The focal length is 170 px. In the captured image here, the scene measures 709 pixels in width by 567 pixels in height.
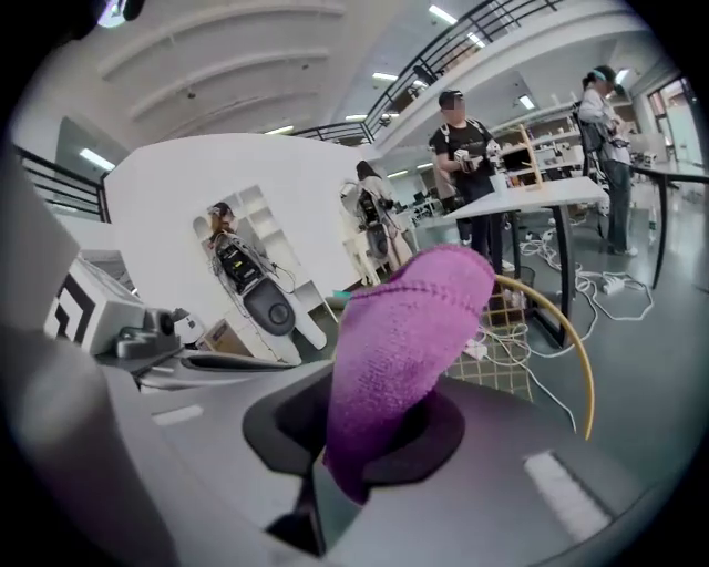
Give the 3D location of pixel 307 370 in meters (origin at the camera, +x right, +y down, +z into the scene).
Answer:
(-0.028, 0.049, 0.083)

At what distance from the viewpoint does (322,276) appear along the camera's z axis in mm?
2261

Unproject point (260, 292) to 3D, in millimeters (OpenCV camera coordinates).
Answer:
(-728, 90, 1137)

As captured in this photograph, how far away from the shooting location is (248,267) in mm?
1085

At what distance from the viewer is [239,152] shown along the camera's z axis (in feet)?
4.972

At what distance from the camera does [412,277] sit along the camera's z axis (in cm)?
6.4

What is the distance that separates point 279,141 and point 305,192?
834mm

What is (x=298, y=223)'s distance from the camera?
201.0cm

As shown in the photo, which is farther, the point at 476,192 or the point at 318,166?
the point at 318,166

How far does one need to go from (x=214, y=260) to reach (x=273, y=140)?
189.5 centimetres

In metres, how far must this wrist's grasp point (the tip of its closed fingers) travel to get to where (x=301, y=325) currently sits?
1.424

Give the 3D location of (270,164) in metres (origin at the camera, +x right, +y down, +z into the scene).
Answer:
(-1.123, -1.483, 1.736)

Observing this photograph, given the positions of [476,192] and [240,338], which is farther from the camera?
[240,338]

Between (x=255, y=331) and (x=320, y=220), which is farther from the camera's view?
(x=320, y=220)

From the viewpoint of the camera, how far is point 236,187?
1568mm

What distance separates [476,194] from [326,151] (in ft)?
7.018

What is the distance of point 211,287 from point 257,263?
117.3 cm

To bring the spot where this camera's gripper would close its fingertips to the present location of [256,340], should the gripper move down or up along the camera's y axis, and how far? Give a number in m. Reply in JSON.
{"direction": "down", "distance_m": 0.555}

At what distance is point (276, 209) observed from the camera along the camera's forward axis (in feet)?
6.030

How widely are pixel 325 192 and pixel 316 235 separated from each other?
644mm

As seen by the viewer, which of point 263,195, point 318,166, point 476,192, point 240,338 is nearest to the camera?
point 476,192

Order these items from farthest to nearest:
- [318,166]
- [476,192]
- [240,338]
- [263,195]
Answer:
[318,166] → [263,195] → [240,338] → [476,192]

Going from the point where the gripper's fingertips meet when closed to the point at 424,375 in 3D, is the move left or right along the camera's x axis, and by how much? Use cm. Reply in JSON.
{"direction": "right", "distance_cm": 3.1}

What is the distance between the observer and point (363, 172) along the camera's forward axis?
1.664m

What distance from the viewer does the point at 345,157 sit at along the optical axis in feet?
7.410

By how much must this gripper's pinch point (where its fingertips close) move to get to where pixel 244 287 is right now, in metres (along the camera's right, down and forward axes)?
(-0.829, -0.005, 0.975)

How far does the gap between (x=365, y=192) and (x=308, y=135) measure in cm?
357.2
